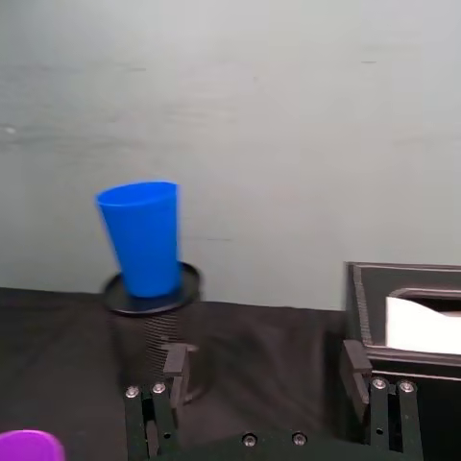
1. Any idea how wide the blue cup is?
0.049 metres
2. Tell me the actual length of the blue cup.
0.095 metres
